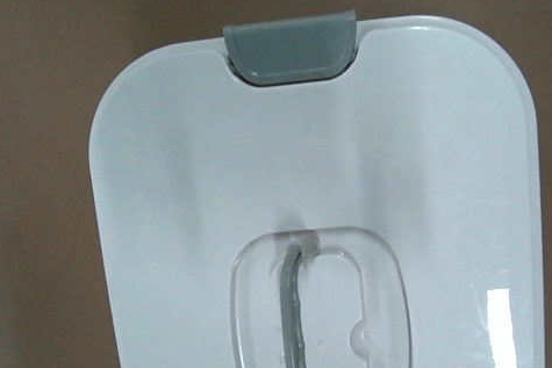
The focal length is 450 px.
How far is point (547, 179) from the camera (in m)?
0.37
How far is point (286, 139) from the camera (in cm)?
22.6
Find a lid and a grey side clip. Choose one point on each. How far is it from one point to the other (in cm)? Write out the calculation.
Lid: at (321, 244), depth ≈ 23.5 cm
Grey side clip: at (306, 49), depth ≈ 21.5 cm
Gap in the image plane ≈ 9.4 cm
Depth gap = 23.5 - 21.5 = 2.0 cm
Distance = √(gap in the image plane² + depth gap²) = √(9.4² + 2.0²) = 9.6 cm
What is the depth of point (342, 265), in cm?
23.6
